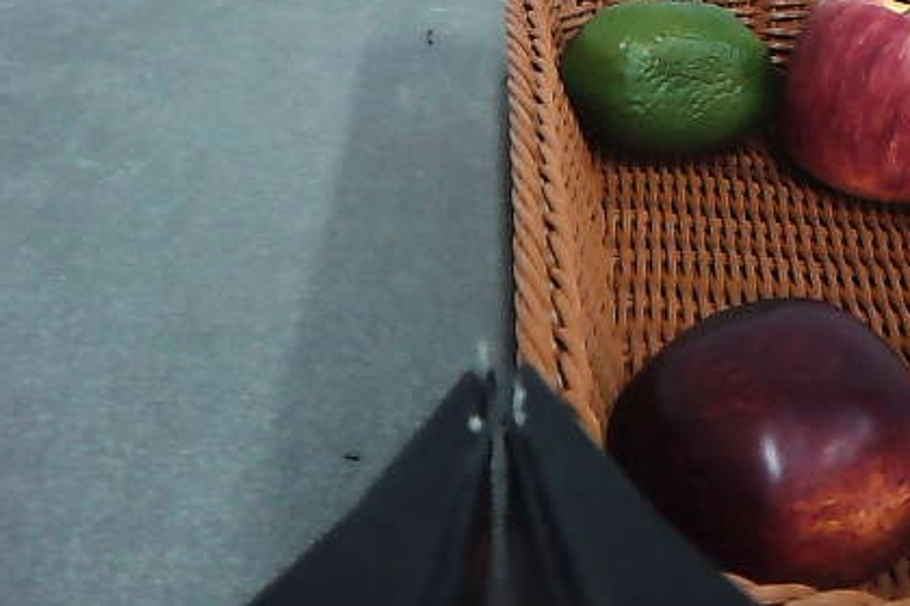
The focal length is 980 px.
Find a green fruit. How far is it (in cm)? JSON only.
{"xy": [666, 76], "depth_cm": 34.3}
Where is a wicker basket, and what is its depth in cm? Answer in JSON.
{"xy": [633, 249], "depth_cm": 32.7}
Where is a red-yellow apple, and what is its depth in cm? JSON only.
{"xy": [893, 87], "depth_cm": 32.5}
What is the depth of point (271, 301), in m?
0.305
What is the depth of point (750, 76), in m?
0.355
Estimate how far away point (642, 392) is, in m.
0.217
